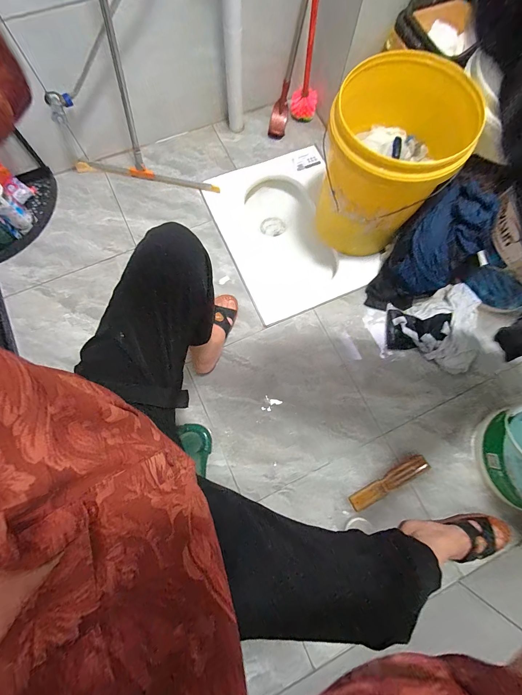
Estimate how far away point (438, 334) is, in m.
0.781
